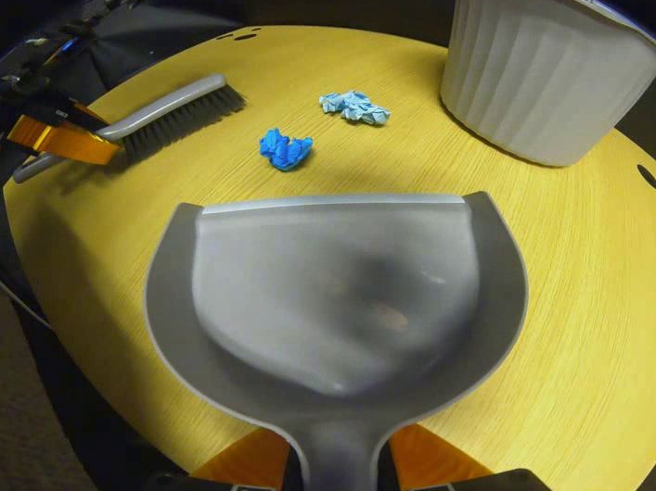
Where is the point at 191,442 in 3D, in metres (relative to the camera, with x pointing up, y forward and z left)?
(-0.151, 0.147, 0.099)

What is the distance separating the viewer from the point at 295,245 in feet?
0.595

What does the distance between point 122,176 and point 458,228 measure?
0.351 meters

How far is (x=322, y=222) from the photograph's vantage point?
0.603 feet

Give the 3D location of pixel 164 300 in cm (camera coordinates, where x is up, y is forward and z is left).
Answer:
(-3.2, 14.5, 9.1)

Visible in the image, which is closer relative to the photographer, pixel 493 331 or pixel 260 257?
pixel 493 331

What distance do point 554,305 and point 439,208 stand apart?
5.08 inches

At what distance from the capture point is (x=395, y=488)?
0.202 ft

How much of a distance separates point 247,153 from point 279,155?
0.180ft

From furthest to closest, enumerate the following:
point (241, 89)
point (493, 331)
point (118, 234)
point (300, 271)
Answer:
point (241, 89), point (118, 234), point (300, 271), point (493, 331)

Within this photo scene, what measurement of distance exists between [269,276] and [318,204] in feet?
0.192

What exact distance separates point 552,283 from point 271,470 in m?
0.238

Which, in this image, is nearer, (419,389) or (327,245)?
(419,389)

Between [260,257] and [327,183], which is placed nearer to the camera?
[260,257]

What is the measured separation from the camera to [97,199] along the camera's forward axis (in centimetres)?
27.1

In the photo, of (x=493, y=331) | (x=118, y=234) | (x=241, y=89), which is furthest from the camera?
(x=241, y=89)

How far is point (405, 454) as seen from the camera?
0.272 feet

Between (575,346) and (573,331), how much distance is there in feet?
0.045

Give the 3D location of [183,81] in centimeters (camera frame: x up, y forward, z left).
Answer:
(32.6, 38.5, 24.1)

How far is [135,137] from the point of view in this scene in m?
0.250

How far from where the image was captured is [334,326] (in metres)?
0.163

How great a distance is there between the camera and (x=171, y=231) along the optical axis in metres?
0.166

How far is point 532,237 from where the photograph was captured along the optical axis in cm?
20.8
